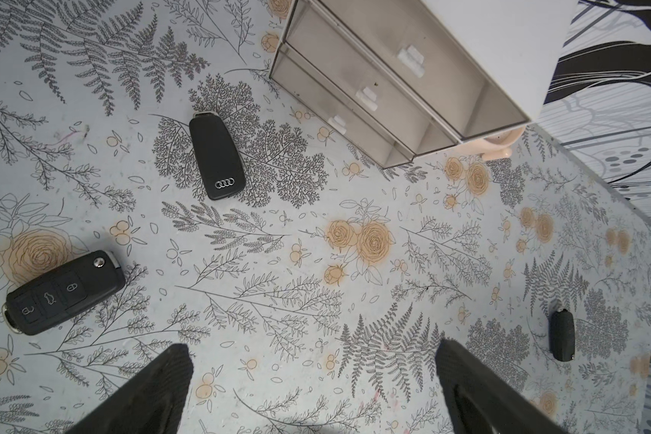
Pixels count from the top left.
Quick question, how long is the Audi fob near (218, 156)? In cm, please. Around 6.8 centimeters, longest side.
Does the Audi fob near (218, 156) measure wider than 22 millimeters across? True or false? True
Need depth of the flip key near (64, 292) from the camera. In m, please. It's roughly 0.177 meters from the lens.
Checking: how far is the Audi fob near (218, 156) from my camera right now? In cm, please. The camera is 20.9 centimeters from the Audi fob near (218, 156).
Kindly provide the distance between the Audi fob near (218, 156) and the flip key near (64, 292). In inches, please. Estimated: 5.4 inches.
